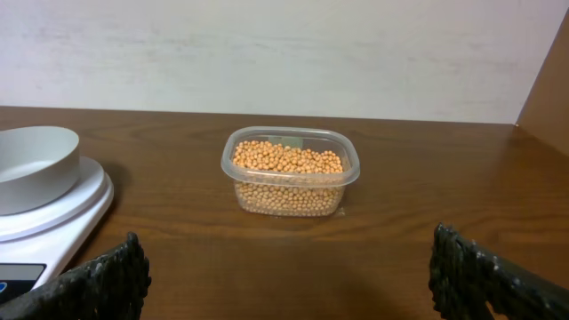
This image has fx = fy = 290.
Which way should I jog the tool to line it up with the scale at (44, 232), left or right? The scale at (44, 232)? left.
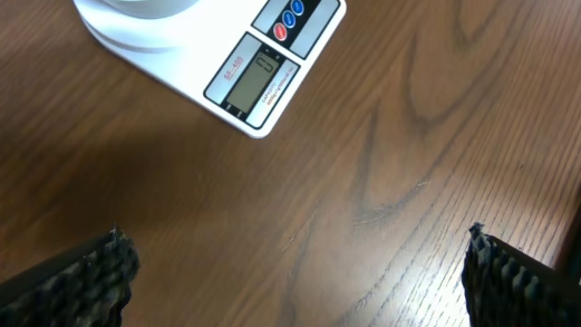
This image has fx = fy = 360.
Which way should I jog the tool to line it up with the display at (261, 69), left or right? The display at (261, 69)? left.
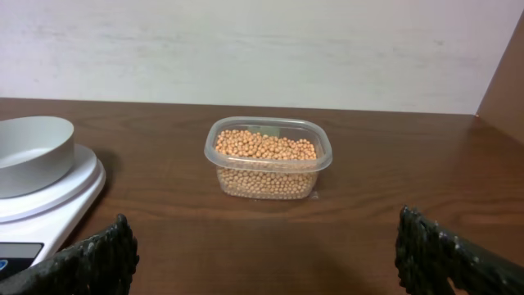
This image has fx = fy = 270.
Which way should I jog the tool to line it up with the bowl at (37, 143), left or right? The bowl at (37, 143)? left.
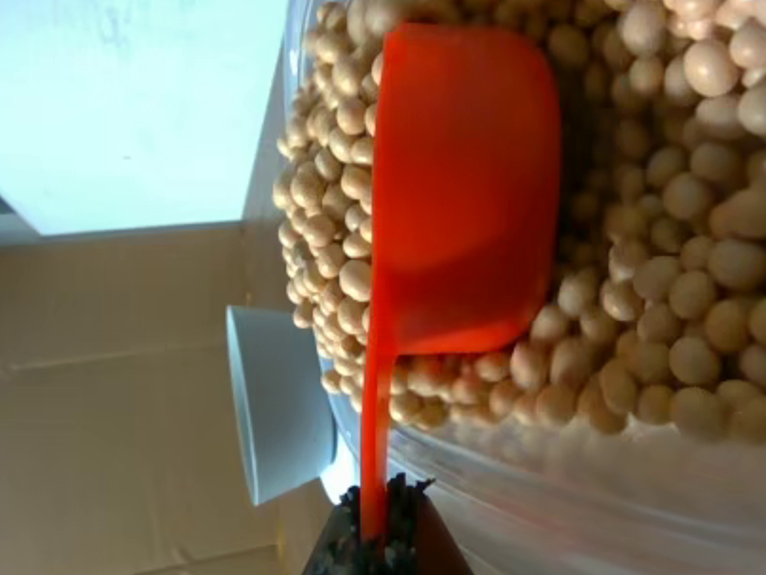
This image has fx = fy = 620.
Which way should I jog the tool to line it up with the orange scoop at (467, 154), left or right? The orange scoop at (467, 154)? right.
